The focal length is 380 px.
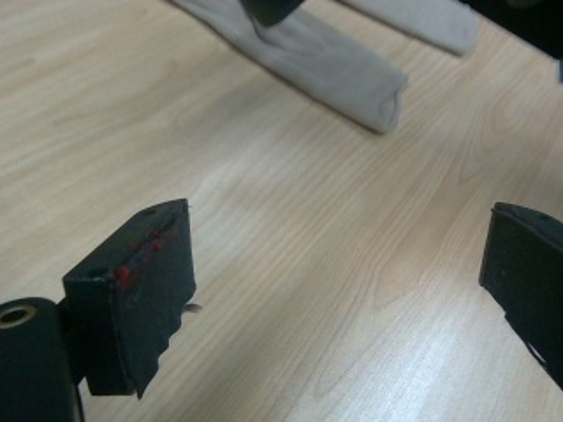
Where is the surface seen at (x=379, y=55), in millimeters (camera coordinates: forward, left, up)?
(337, -88, 139)

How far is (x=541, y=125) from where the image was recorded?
330 millimetres

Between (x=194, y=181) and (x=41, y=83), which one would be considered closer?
(x=194, y=181)

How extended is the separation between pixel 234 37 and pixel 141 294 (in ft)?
0.943

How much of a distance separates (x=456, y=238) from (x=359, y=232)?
69mm

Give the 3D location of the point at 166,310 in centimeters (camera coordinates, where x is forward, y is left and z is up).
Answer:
(8.4, 2.5, -2.1)

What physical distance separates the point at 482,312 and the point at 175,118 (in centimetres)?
23.6

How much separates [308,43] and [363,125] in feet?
0.287

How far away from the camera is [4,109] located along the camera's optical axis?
0.815ft

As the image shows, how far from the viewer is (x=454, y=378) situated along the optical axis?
0.202 metres

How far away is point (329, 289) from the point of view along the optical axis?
219mm

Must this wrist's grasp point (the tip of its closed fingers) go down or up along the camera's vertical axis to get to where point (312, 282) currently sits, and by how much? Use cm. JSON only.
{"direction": "down", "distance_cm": 3.3}

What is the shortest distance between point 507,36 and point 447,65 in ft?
0.371

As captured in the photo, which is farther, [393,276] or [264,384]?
[393,276]

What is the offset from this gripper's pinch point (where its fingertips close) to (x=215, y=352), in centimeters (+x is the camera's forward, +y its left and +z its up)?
(7.9, 4.9, -6.3)

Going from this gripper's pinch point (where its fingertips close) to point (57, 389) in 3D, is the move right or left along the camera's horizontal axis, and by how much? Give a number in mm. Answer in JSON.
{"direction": "left", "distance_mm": 45}

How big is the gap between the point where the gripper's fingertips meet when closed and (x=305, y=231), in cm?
12.4

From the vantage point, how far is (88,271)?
0.067m

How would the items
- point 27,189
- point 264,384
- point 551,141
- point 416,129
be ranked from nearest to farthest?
point 264,384 → point 27,189 → point 416,129 → point 551,141

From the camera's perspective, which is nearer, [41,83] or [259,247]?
[259,247]

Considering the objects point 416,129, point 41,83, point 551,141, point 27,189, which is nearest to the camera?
point 27,189

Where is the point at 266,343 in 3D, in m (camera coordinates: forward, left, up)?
(0.198, 0.007, -0.069)

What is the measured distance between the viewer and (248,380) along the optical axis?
188 mm

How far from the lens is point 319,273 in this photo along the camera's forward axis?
223mm

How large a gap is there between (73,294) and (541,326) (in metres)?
0.090

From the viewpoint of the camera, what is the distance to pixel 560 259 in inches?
2.81

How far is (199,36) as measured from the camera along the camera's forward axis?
1.037 feet
